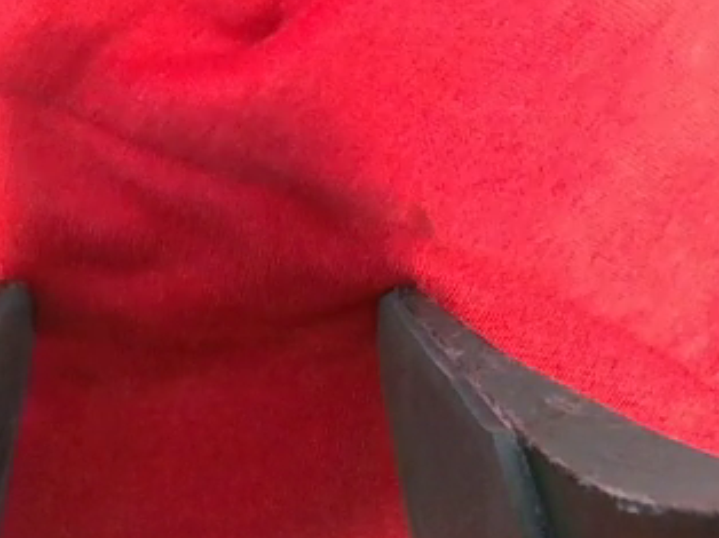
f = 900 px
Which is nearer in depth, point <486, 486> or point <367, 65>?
point <486, 486>

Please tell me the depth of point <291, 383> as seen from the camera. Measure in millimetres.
150

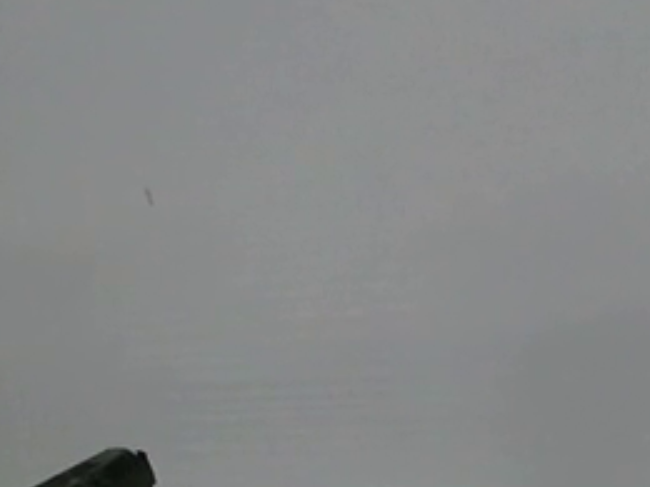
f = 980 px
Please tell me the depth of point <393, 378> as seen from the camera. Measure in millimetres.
340

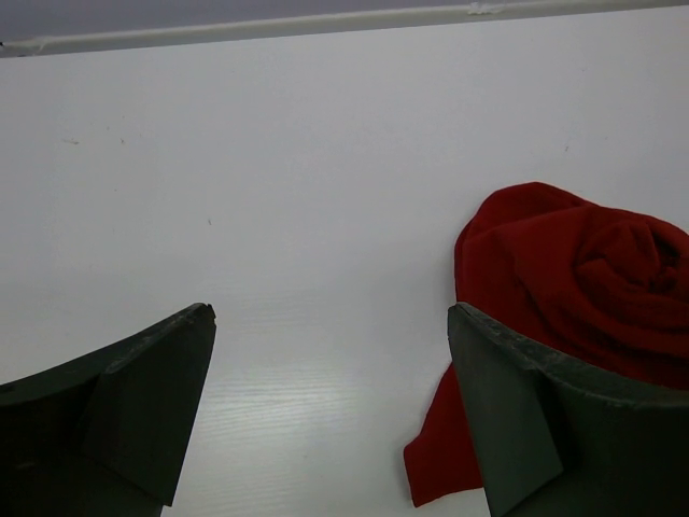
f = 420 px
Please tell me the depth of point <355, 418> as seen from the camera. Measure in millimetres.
333

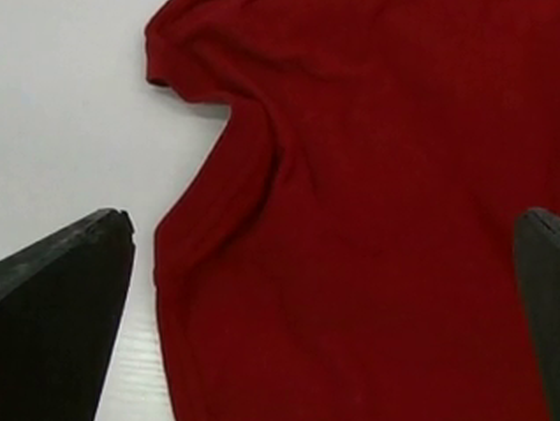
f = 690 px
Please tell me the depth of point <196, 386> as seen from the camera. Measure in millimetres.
361

